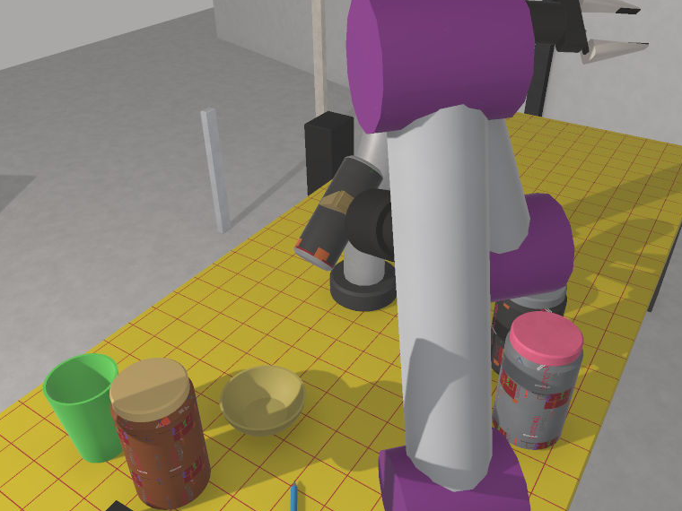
A string stretched from the jar at <161, 432> to the can at <329, 221> would measure 29 cm.
The depth at the spot at <444, 102> is 36 cm.
Along the camera's viewing axis, the jar at <161, 432> is 59 cm out.
